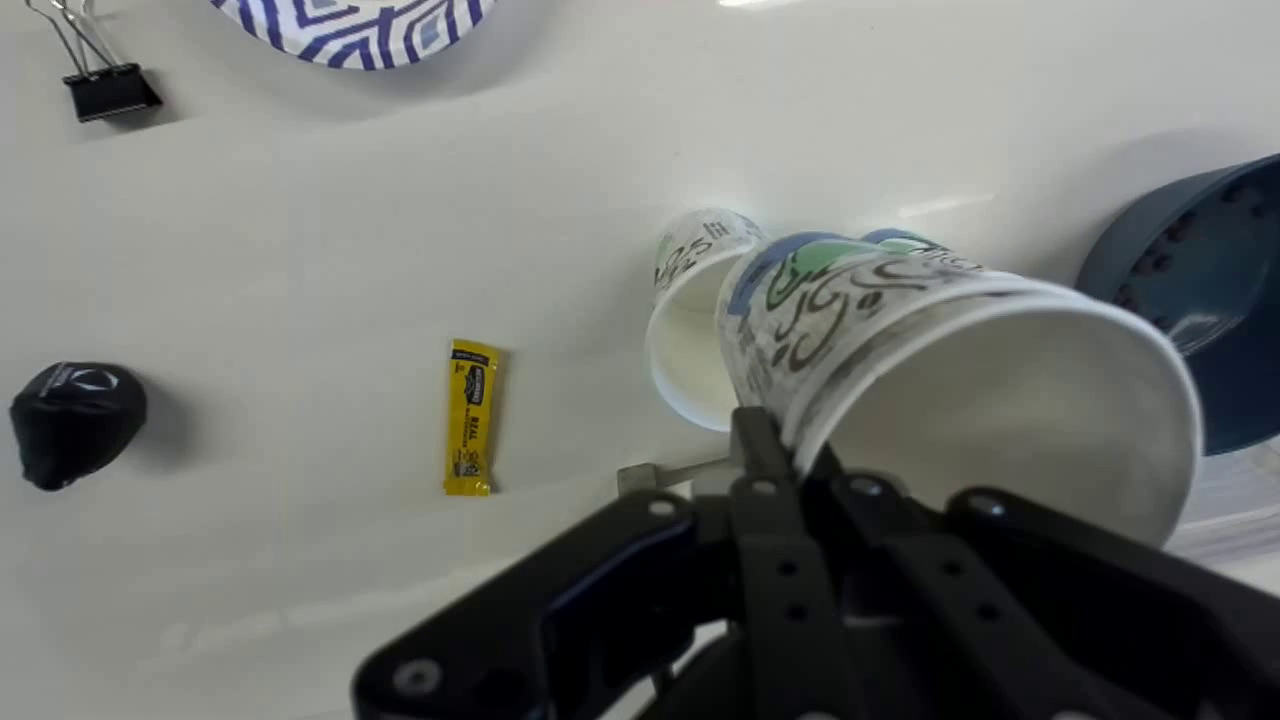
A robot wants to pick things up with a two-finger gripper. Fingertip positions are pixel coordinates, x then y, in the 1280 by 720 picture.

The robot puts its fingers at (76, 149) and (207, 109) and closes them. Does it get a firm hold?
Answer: No

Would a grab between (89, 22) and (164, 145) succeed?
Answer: Yes

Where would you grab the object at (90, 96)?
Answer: [[91, 41], [140, 134]]

